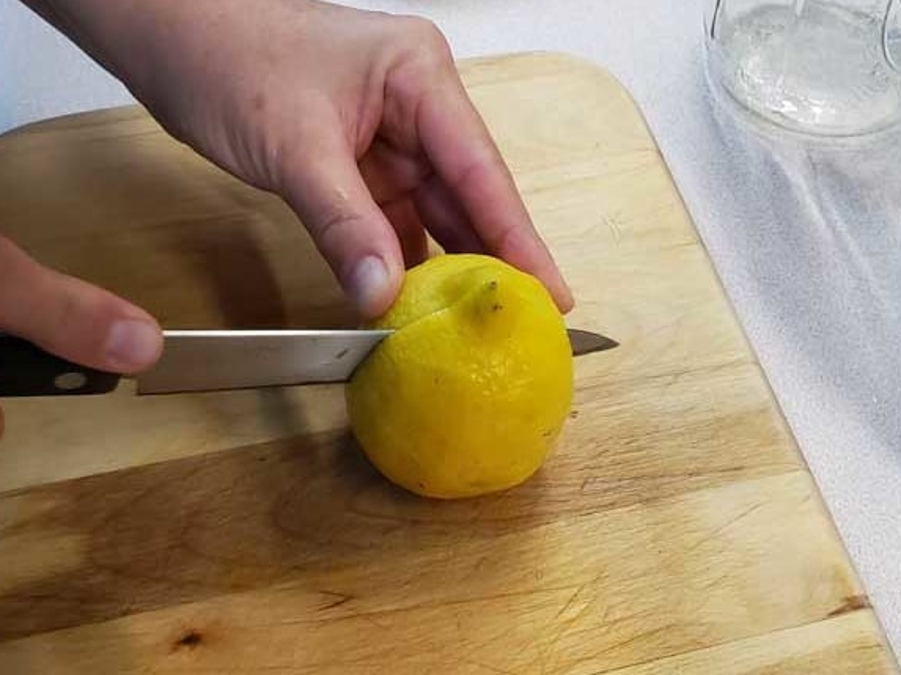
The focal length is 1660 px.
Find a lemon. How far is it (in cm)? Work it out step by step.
Position in the image: (464, 381)
Edges: (420, 491), (508, 265)
Size in the image = √((508 - 420)² + (491 - 265)²) = 243 px
Physical size ≈ 7.3 cm
Depth = focal length × physical size / size in the image = 1660 × 7.3 / 243 = 49.9 cm
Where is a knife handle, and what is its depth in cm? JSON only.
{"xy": [3, 359], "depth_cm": 46.5}
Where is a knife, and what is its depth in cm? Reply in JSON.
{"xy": [176, 362], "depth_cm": 49.8}
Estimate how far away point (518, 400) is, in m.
0.490
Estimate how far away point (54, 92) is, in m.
0.671
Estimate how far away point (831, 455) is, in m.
0.585
